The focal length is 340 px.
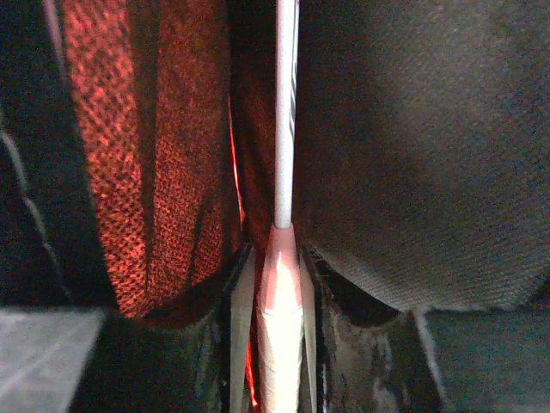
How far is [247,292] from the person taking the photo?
13.0 centimetres

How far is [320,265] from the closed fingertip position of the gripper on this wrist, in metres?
0.038

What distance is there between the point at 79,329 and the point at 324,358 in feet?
0.222

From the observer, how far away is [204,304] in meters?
0.083

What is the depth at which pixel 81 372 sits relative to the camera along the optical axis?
31mm

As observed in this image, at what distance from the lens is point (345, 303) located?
82 millimetres

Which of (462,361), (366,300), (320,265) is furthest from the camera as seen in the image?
(320,265)

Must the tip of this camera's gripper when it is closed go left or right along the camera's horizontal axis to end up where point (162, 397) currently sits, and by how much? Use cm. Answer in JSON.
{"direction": "left", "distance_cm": 1.6}

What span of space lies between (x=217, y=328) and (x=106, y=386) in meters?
0.042

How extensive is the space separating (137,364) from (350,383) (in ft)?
0.124

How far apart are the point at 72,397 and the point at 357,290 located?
0.244ft

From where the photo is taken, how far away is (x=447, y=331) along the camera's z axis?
32 mm

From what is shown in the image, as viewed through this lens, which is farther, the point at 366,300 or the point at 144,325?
the point at 366,300

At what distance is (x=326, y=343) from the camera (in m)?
0.081

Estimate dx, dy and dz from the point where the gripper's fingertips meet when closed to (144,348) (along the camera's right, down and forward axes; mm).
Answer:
(-16, -1, -105)

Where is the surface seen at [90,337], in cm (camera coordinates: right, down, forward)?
(-1.8, 1.2, 3.3)

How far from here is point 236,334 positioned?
104 mm

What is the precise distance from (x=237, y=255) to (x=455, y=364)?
4.06 inches

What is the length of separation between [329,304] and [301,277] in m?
0.054

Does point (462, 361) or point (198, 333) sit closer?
point (462, 361)

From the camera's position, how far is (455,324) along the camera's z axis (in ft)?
0.107

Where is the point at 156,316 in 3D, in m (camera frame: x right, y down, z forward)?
(-0.027, 0.024, 0.075)

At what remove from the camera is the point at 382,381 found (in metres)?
0.048

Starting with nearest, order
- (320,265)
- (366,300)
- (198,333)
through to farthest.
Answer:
(198,333), (366,300), (320,265)

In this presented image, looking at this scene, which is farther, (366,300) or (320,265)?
(320,265)

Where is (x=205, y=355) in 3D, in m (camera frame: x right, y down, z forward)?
(-0.014, 0.028, 0.065)
